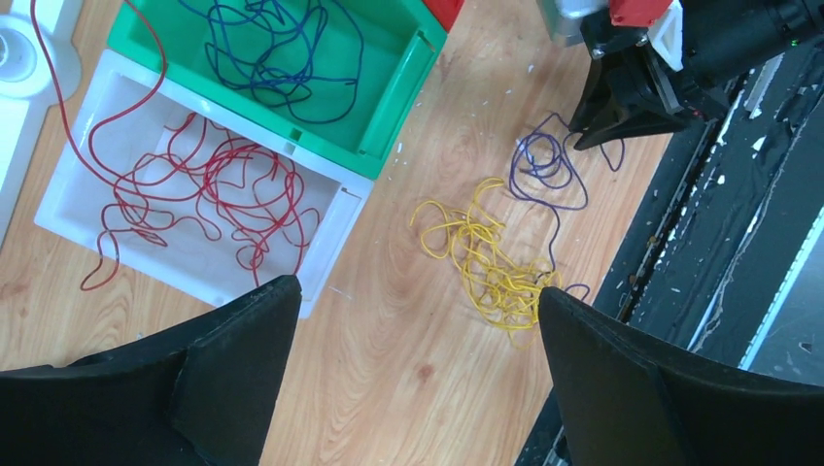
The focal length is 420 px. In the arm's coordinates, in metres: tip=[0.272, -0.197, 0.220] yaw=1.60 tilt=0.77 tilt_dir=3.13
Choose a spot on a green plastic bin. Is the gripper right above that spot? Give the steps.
Green plastic bin: at (404, 34)
Where the gripper would land: (411, 234)
Error right in the image ≈ -0.009 m
Error up in the image ≈ 0.153 m
Image right, in the arm's axes = (cos(yaw), sin(yaw)) = (cos(1.60), sin(1.60)) = (-0.029, 1.000)
Image up, in the arm's axes = (-sin(yaw), cos(yaw)) = (-1.000, -0.029)
Move = error right · image right + error up · image up = -0.009 · (-0.029, 1.000) + 0.153 · (-1.000, -0.029) = (-0.153, -0.013) m
Target = tip + move = (0.272, -0.197) + (-0.153, -0.013) = (0.119, -0.210) m
Distance to move = √((-0.153)² + (-0.013)²) = 0.154 m
Lined up (within 0.02 m)? 0.154 ≥ 0.02, so no
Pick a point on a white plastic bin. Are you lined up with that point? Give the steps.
White plastic bin: at (195, 266)
Where the gripper would land: (411, 234)
Error right in the image ≈ -0.152 m
Error up in the image ≈ -0.020 m
Image right, in the arm's axes = (cos(yaw), sin(yaw)) = (cos(1.60), sin(1.60)) = (-0.029, 1.000)
Image up, in the arm's axes = (-sin(yaw), cos(yaw)) = (-1.000, -0.029)
Move = error right · image right + error up · image up = -0.152 · (-0.029, 1.000) + (-0.020) · (-1.000, -0.029) = (0.024, -0.151) m
Target = tip + move = (0.272, -0.197) + (0.024, -0.151) = (0.296, -0.348) m
Distance to move = √(0.024² + (-0.151)²) = 0.153 m
Lined up (within 0.02 m)? 0.153 ≥ 0.02, so no
